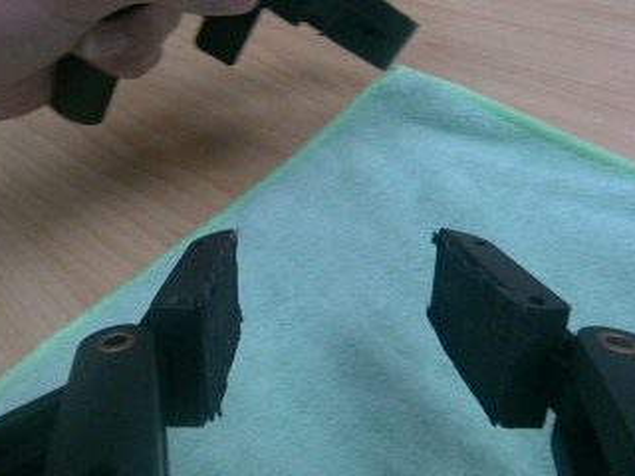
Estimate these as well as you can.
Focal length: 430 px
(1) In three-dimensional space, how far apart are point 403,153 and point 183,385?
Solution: Roughly 16.1 centimeters
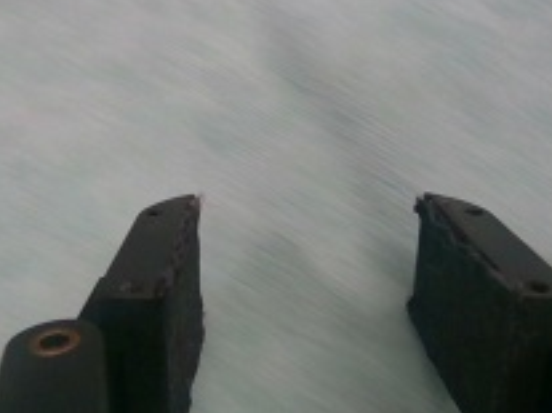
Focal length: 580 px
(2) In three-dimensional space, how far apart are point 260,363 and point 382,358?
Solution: Roughly 2.3 centimeters
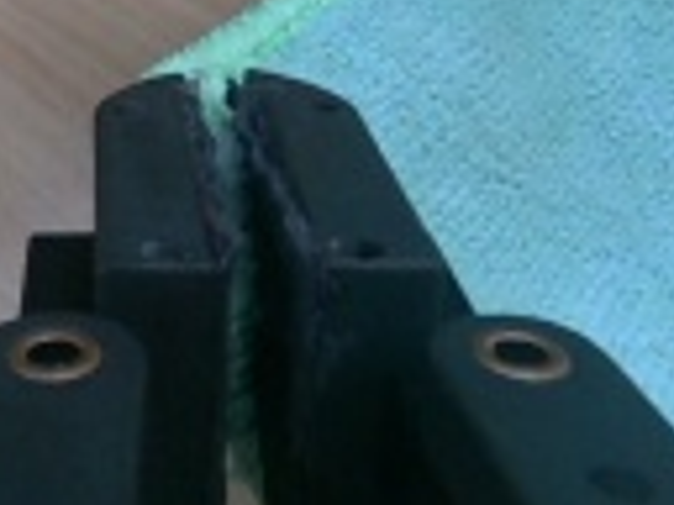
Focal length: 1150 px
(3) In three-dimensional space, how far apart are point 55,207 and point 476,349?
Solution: Roughly 16.0 centimeters
